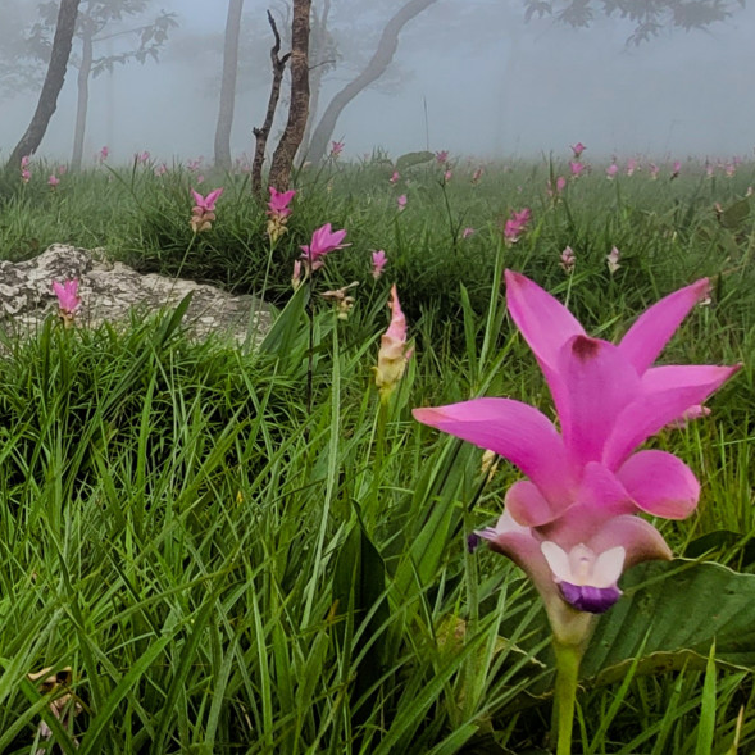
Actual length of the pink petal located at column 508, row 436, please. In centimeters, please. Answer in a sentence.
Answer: The maximum extent of the pink petal located at column 508, row 436 is roughly 6.3 cm.
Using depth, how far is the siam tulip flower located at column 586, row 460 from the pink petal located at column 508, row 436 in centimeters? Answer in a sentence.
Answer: From the siam tulip flower located at column 586, row 460 to the pink petal located at column 508, row 436 it is 3.3 cm.
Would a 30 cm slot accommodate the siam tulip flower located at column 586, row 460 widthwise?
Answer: Yes.
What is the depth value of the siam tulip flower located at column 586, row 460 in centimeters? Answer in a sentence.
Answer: The z-distance from the camera to the siam tulip flower located at column 586, row 460 is 36.1 cm.
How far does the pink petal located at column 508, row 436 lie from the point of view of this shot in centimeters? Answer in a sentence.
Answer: Looking through the camera, the pink petal located at column 508, row 436 is about 35.4 cm away.
